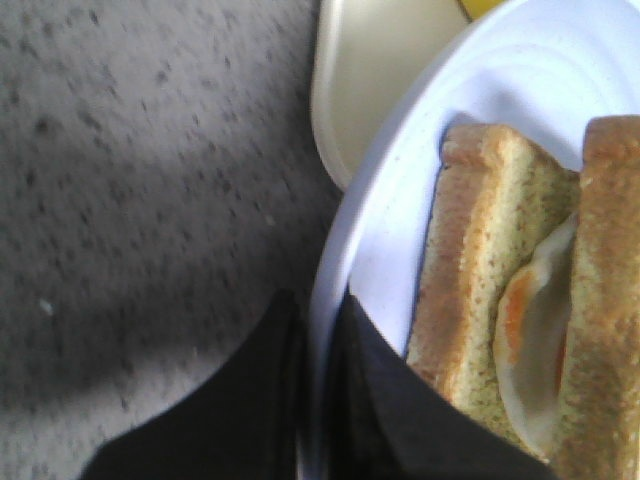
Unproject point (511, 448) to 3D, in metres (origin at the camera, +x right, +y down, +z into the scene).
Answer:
(0.025, 0.030, 0.064)

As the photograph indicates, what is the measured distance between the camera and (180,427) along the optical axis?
6.3 cm

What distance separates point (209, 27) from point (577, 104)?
0.141 metres

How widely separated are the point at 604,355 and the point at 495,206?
49 millimetres

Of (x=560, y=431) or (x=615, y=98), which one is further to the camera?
(x=615, y=98)

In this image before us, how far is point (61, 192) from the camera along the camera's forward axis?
0.433ft

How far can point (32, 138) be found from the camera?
12.7 centimetres

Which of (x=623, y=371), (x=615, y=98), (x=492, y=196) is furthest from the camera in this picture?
(x=615, y=98)

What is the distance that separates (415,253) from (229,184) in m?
0.065

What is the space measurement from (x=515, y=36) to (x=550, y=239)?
67 millimetres

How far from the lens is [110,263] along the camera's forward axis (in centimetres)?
14.2

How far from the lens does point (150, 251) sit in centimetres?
14.9

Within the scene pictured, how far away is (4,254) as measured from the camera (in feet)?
0.411

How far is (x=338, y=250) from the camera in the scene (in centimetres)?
10.8

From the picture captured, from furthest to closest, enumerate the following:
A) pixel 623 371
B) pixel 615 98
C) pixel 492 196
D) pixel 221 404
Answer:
pixel 615 98 → pixel 492 196 → pixel 623 371 → pixel 221 404

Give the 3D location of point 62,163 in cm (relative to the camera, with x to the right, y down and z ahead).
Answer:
(-6.9, -1.4, 13.2)

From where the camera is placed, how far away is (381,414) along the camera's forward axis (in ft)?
0.228

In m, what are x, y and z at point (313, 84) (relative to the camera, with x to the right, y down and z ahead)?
(-0.003, -0.046, 0.170)

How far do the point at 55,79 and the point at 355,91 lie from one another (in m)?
0.102

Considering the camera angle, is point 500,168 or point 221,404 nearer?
point 221,404

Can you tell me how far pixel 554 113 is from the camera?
18.8 centimetres

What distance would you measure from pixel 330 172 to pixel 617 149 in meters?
0.090
